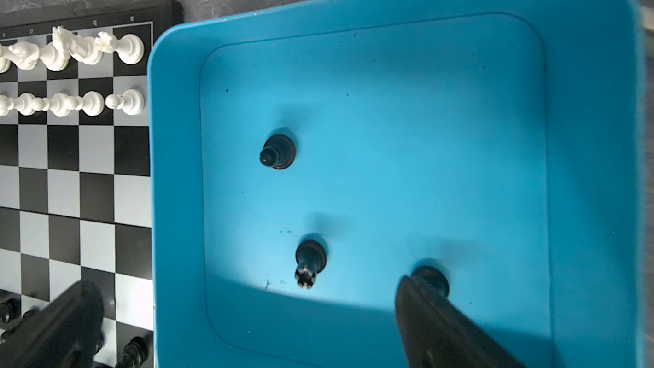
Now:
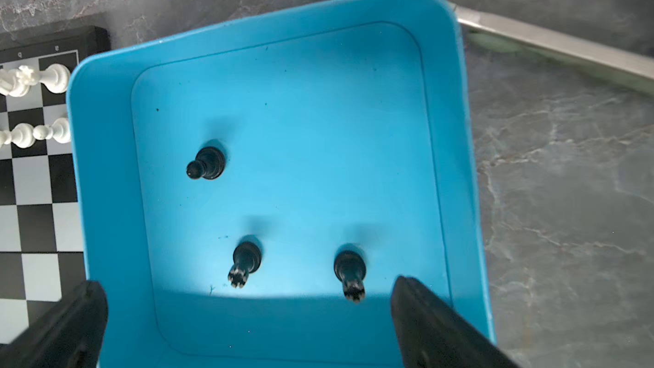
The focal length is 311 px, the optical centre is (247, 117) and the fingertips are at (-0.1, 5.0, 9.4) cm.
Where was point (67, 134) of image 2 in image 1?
[137, 105]
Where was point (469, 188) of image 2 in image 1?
[619, 215]
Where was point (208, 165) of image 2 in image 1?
[281, 154]
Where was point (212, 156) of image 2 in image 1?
[284, 144]
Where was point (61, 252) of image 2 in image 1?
[118, 224]
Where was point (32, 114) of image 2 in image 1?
[102, 83]
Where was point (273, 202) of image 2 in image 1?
[343, 202]
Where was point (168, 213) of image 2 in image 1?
[229, 199]
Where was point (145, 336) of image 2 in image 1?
[195, 321]
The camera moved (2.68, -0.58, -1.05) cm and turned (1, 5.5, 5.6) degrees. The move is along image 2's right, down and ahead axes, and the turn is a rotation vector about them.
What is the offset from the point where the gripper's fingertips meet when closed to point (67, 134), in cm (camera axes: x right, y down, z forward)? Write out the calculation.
Same point in image 1: (137, 105)
Lens distortion: small
Without the rotation = (137, 105) rotated by (-1, -5.5, -5.6) degrees = (102, 123)
Disparity in x = 102 - 67 = 35 px
Pixels from centre = 102 - 247 = -145 px
Depth = (focal length * move right - pixels from centre * move ahead) / disparity = (311 * 2.68 - (-145) * (-1.05)) / 35 = (833.48 - 152.25) / 35 = 681.23 / 35 = 19.5 cm
Right of the camera = (x - centre x) * depth / focal length = (67 - 247) * 19.5 / 311 = -11.3 cm
Down from the camera = (y - centre y) * depth / focal length = (134 - 117) * 19.5 / 311 = 1.1 cm
Offset = (right, down, depth) - fingertips = (-11.3, 1.1, 19.5) - (-0.1, 5.0, 9.4) = (-11.2, -3.9, 10.1) cm
Is that point where the fingertips would close? no
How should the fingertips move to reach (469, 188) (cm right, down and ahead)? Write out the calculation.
Same point in image 1: (619, 215)
Lens distortion: small
Without the rotation = (619, 215) rotated by (-1, -5.5, -5.6) degrees = (562, 179)
Disparity in x = 562 - 469 = 93 px
Pixels from centre = 562 - 247 = 315 px
Depth = (focal length * move right - pixels from centre * move ahead) / disparity = (311 * 2.68 - 315 * (-1.05)) / 93 = (833.48 - (-330.75)) / 93 = 1164.23 / 93 = 12.5 cm
Right of the camera ≈ 9.0 cm
Down from the camera ≈ 2.7 cm
Offset = (right, down, depth) - fingertips = (9.0, 2.7, 12.5) - (-0.1, 5.0, 9.4) = (9.1, -2.3, 3.1) cm
Is that point where the fingertips would close? no
